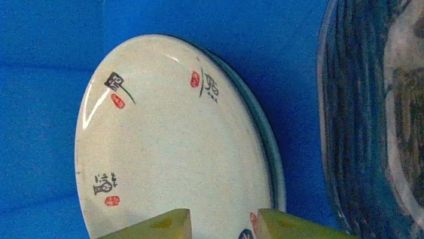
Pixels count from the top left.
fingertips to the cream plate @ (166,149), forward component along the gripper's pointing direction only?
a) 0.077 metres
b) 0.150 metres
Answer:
a
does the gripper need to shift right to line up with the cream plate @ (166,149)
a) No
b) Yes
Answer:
a
